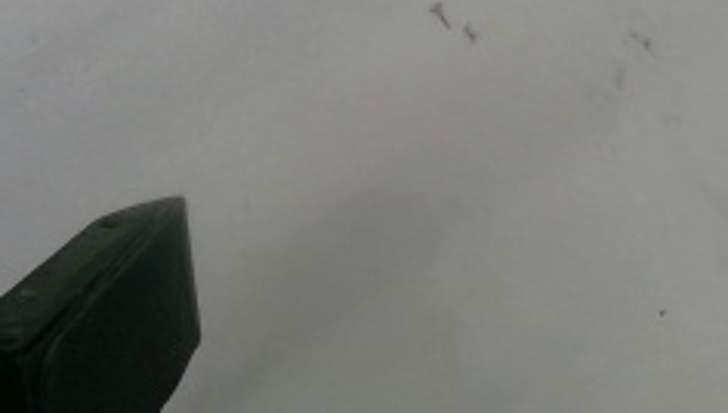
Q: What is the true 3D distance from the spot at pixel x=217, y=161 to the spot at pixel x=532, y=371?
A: 10.6 centimetres
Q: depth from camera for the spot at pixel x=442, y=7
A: 18.5 centimetres
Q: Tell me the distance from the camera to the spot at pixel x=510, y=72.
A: 18.7 centimetres
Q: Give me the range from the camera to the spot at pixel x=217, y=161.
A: 18.2 centimetres
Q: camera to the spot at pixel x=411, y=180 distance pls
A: 18.6 centimetres
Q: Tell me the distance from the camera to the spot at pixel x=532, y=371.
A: 19.1 centimetres
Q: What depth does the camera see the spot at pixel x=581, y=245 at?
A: 19.0 centimetres
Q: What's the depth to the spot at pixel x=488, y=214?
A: 18.8 centimetres
